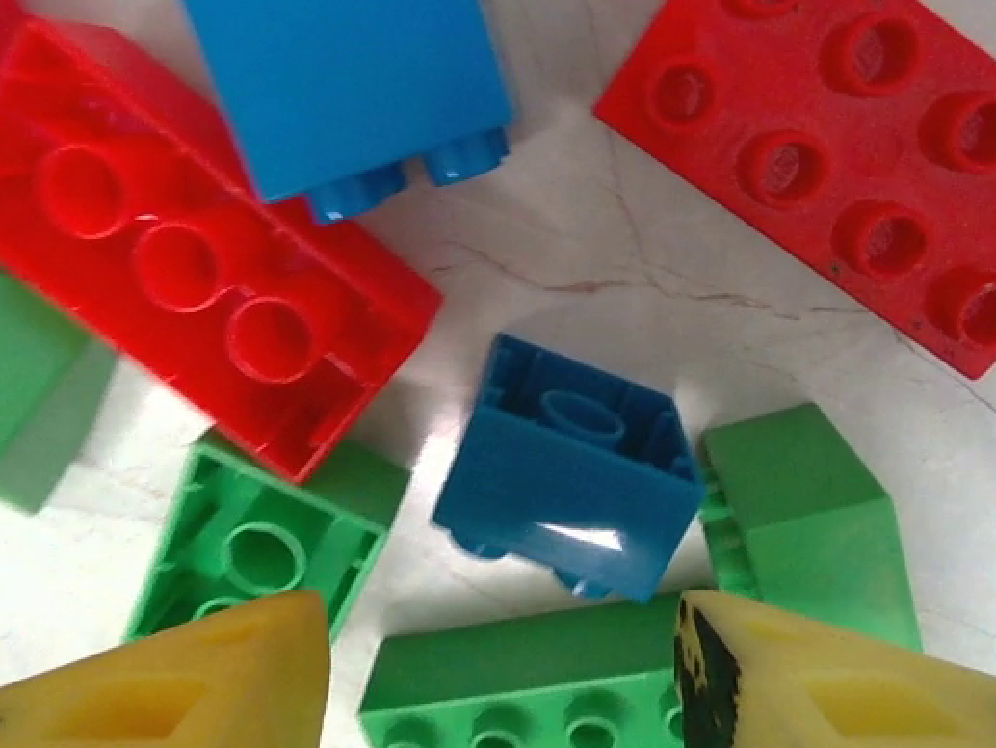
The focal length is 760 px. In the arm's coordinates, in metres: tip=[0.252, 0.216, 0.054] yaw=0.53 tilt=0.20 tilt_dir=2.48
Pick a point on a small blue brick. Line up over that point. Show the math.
Small blue brick: pixel (565, 469)
Going straight down, the gripper lands at: (505, 579)
Offset right in the image ~ 0.007 m
Offset up in the image ~ 0.017 m
Image right, in the arm's axes = (cos(yaw), sin(yaw)) = (cos(0.53), sin(0.53)) = (0.863, 0.506)
Image up, in the arm's axes = (-sin(yaw), cos(yaw)) = (-0.506, 0.863)
Move = offset right * image right + offset up * image up = 0.007 * (0.863, 0.506) + 0.017 * (-0.506, 0.863) = (-0.003, 0.018) m
Target = tip + move = (0.252, 0.216) + (-0.003, 0.018) = (0.249, 0.234) m
Length of the move = sqrt((-0.003)**2 + 0.018**2) = 0.018 m
Lined up before moving (within 0.02 m)? 0.018 < 0.02, so yes
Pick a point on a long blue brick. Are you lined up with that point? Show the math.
Long blue brick: pixel (334, 26)
Going straight down, the gripper lands at: (505, 579)
Offset right in the image ~ -0.018 m
Offset up in the image ~ 0.070 m
Image right, in the arm's axes = (cos(yaw), sin(yaw)) = (cos(0.53), sin(0.53)) = (0.863, 0.506)
Image up, in the arm's axes = (-sin(yaw), cos(yaw)) = (-0.506, 0.863)
Move = offset right * image right + offset up * image up = -0.018 * (0.863, 0.506) + 0.070 * (-0.506, 0.863) = (-0.051, 0.051) m
Target = tip + move = (0.252, 0.216) + (-0.051, 0.051) = (0.201, 0.267) m
Length of the move = sqrt((-0.051)**2 + 0.051**2) = 0.072 m
Lined up (within 0.02 m)? 0.072 >= 0.02, so no
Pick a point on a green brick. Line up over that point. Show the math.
Green brick: pixel (526, 720)
Going straight down, the gripper lands at: (505, 579)
Offset right in the image ~ 0.003 m
Offset up in the image ~ -0.037 m
Image right, in the arm's axes = (cos(yaw), sin(yaw)) = (cos(0.53), sin(0.53)) = (0.863, 0.506)
Image up, in the arm's axes = (-sin(yaw), cos(yaw)) = (-0.506, 0.863)
Move = offset right * image right + offset up * image up = 0.003 * (0.863, 0.506) + (-0.037) * (-0.506, 0.863) = (0.021, -0.030) m
Target = tip + move = (0.252, 0.216) + (0.021, -0.030) = (0.273, 0.186) m
Length of the move = sqrt(0.021**2 + (-0.030)**2) = 0.037 m
Lined up before moving (within 0.02 m)? 0.037 >= 0.02, so no
